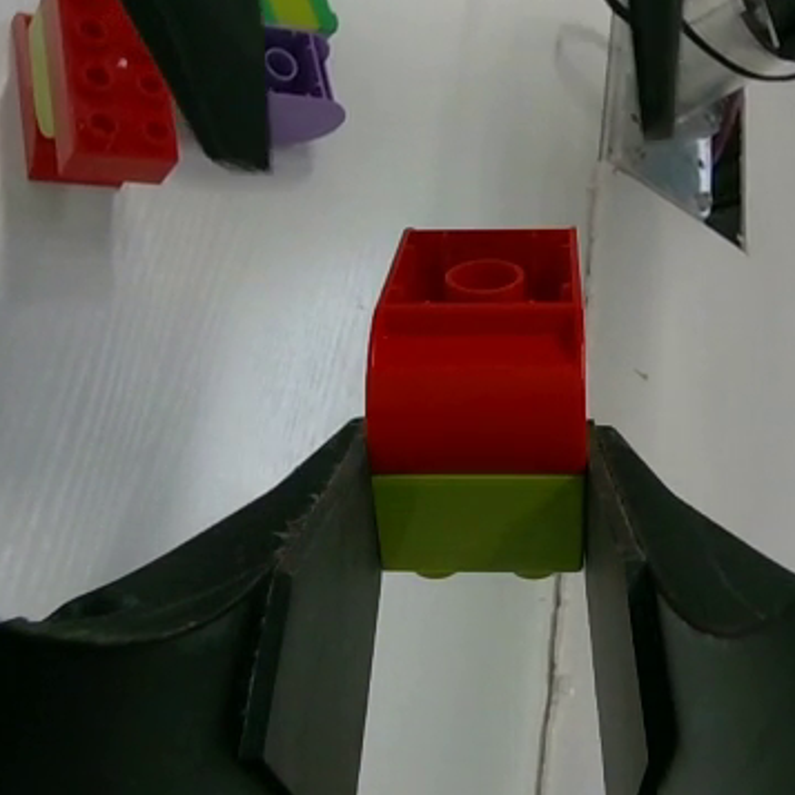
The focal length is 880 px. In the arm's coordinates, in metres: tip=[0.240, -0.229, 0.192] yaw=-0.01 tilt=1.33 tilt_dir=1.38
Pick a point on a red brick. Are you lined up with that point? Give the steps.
Red brick: at (477, 348)
Going straight down, the gripper lands at: (483, 445)
Offset right in the picture ≈ -0.015 m
Offset up in the picture ≈ 0.007 m
Picture right, in the arm's axes = (cos(yaw), sin(yaw)) = (cos(-0.01), sin(-0.01)) = (1.000, -0.010)
Picture up, in the arm's axes = (-sin(yaw), cos(yaw)) = (0.010, 1.000)
Move = offset right · picture right + offset up · picture up = -0.015 · (1.000, -0.010) + 0.007 · (0.010, 1.000) = (-0.015, 0.007) m
Target = tip + move = (0.240, -0.229) + (-0.015, 0.007) = (0.225, -0.222) m
Distance to move = √((-0.015)² + 0.007²) = 0.017 m
Lined up (within 0.02 m)? 0.017 < 0.02, so yes
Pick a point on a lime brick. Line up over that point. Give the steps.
Lime brick: at (477, 524)
Going straight down, the gripper lands at: (483, 445)
Offset right in the picture ≈ -0.008 m
Offset up in the picture ≈ -0.015 m
Picture right, in the arm's axes = (cos(yaw), sin(yaw)) = (cos(-0.01), sin(-0.01)) = (1.000, -0.010)
Picture up, in the arm's axes = (-sin(yaw), cos(yaw)) = (0.010, 1.000)
Move = offset right · picture right + offset up · picture up = -0.008 · (1.000, -0.010) + (-0.015) · (0.010, 1.000) = (-0.008, -0.015) m
Target = tip + move = (0.240, -0.229) + (-0.008, -0.015) = (0.232, -0.244) m
Distance to move = √((-0.008)² + (-0.015)²) = 0.017 m
Lined up to begin with (within 0.02 m)? 0.017 < 0.02, so yes
